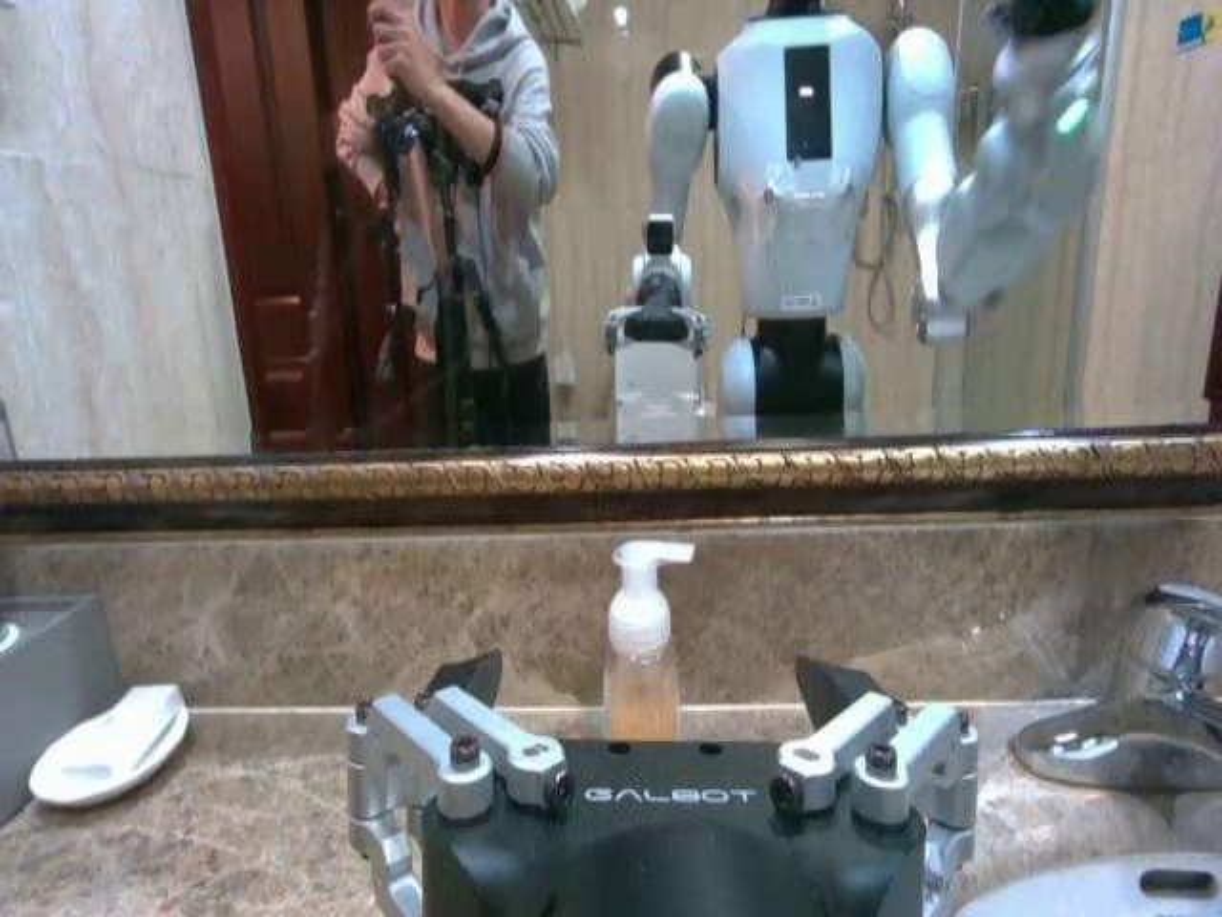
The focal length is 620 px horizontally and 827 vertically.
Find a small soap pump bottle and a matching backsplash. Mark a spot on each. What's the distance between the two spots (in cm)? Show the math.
Small soap pump bottle: pixel (642, 667), depth ≈ 39.1 cm
Matching backsplash: pixel (974, 610), depth ≈ 48.6 cm
Difference across the image ≈ 26.8 cm
Depth difference = 48.6 − 39.1 = 9.5 cm
Distance = √(difference across the image² + depth difference²) = √(26.8² + 9.5²) = 28.4 cm
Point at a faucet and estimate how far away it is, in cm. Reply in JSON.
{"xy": [1152, 736], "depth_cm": 40.0}
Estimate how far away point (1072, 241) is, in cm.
194.2
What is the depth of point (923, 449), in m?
0.461
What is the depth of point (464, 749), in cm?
12.4
